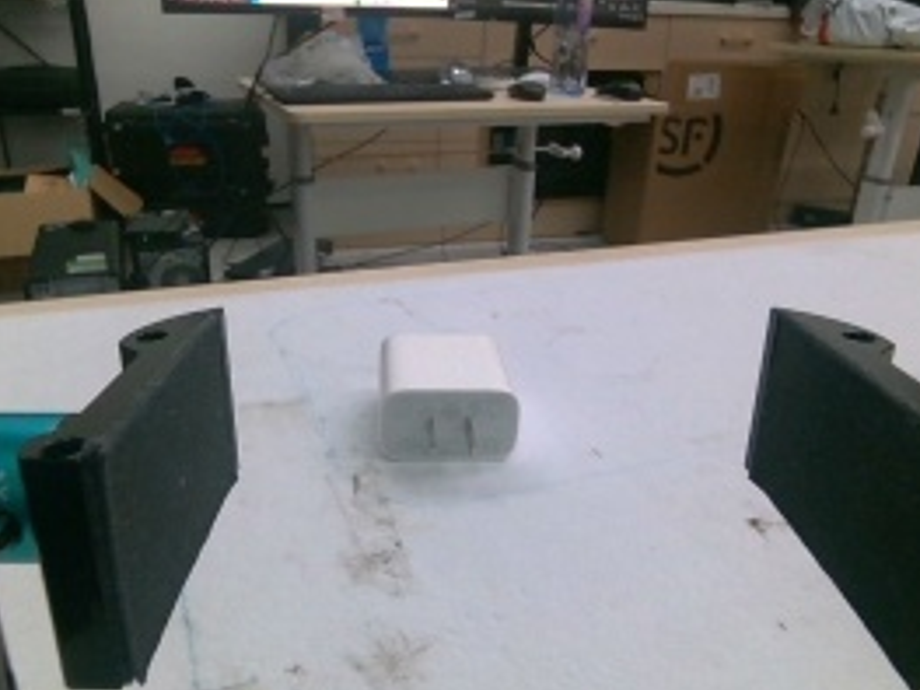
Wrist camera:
**Estimate the white charger's real width, not how big it looks in the image. (Unit: metres) Round it.**
0.04

